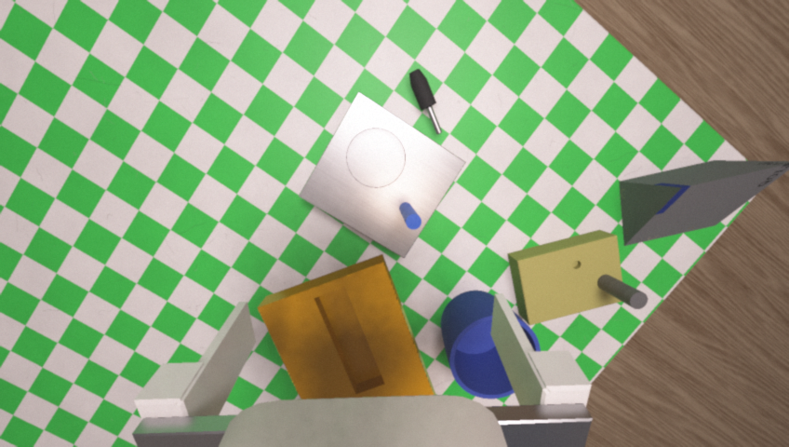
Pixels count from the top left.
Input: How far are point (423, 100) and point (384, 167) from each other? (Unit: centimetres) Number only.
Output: 4.7
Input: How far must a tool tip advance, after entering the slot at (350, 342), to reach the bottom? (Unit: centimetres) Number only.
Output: 1.1
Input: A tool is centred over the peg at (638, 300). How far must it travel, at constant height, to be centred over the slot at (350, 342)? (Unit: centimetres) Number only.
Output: 17.6
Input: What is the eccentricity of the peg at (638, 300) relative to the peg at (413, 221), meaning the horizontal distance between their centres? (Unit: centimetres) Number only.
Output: 14.5
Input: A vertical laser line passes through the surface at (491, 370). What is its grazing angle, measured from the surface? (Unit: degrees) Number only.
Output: 4
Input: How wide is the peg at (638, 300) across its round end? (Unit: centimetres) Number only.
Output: 1.1
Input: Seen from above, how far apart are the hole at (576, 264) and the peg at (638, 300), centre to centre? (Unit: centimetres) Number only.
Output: 2.4
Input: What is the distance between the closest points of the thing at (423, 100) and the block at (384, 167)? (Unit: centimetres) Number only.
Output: 0.6
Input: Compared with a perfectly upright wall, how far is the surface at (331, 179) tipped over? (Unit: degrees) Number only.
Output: 90
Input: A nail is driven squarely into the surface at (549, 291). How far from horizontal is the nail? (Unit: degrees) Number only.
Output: 90
